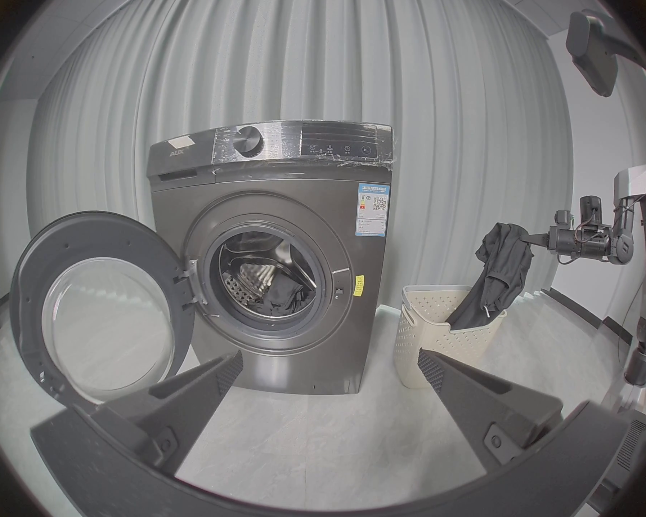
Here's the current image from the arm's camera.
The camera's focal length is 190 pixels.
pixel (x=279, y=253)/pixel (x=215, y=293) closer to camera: pixel (x=215, y=293)
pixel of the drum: (x=243, y=279)
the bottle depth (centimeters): bottle not found
